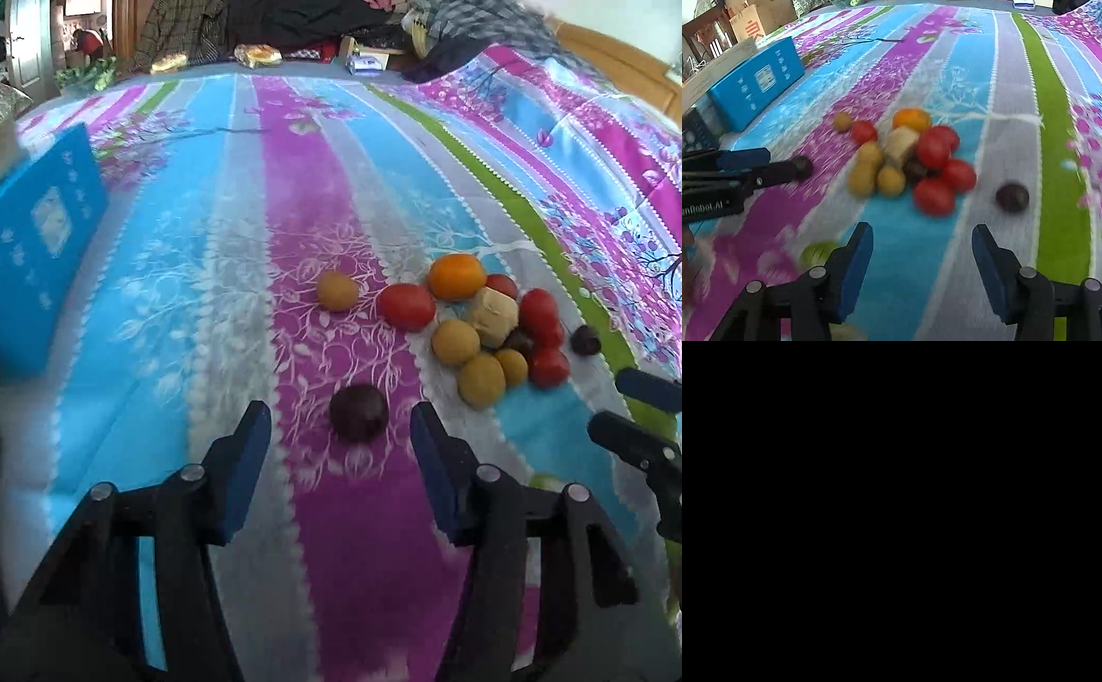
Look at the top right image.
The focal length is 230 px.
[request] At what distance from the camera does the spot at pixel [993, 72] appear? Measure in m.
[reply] 0.282m.
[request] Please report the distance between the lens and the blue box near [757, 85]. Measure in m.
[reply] 0.296m.
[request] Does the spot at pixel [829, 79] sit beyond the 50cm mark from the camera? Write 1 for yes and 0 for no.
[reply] 0
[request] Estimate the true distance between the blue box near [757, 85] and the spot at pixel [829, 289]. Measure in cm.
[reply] 34.5cm.
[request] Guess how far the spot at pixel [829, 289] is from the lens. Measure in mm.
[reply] 65mm.
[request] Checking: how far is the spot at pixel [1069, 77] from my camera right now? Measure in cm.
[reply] 25.0cm.
